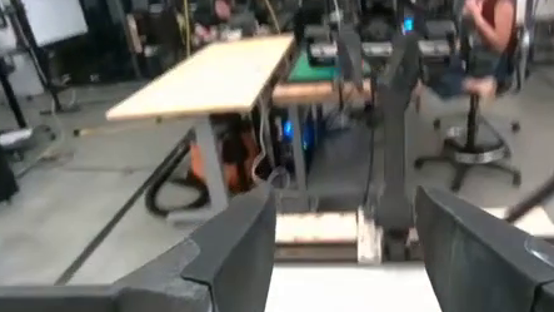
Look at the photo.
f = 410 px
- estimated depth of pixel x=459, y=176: 109.4 inches
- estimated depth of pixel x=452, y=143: 123.4 inches
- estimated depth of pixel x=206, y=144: 97.8 inches
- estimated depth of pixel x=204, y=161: 100.3 inches
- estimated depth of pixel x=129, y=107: 86.2 inches
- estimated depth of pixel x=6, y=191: 137.5 inches
